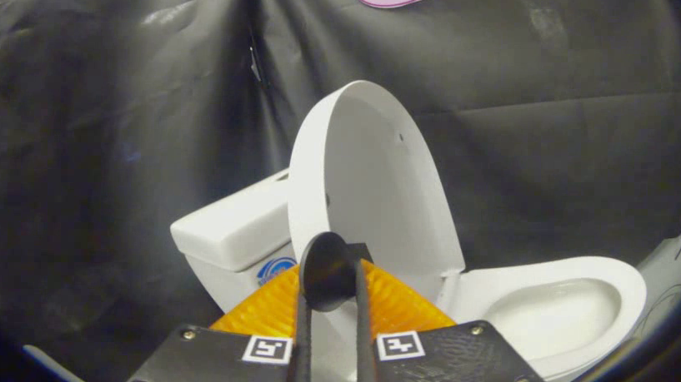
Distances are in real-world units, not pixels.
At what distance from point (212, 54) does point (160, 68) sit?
0.16 meters

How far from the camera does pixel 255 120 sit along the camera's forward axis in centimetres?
73.0

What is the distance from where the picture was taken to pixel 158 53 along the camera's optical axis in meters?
0.56

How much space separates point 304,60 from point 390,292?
2.530ft

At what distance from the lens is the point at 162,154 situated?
23.40 inches

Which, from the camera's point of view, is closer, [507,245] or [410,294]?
[410,294]

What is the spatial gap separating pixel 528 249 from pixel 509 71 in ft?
1.91

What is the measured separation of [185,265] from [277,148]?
1.506 ft

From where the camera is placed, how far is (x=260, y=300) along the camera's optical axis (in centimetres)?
10.6

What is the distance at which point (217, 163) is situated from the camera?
2.166 feet

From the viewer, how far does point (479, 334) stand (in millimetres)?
71

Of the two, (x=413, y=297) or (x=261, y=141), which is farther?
(x=261, y=141)

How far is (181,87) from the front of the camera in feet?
1.98

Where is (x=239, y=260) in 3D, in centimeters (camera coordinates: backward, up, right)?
(-25.8, -8.3, -10.1)

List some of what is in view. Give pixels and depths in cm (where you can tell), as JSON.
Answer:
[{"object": "black cloth wall", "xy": [127, 99], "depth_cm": 53.2}, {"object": "tank", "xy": [236, 228]}]

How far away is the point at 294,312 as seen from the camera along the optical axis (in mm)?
98

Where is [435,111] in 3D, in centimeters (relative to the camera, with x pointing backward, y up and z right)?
(-64.4, 22.9, 24.6)

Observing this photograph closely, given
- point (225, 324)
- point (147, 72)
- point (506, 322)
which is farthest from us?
point (147, 72)
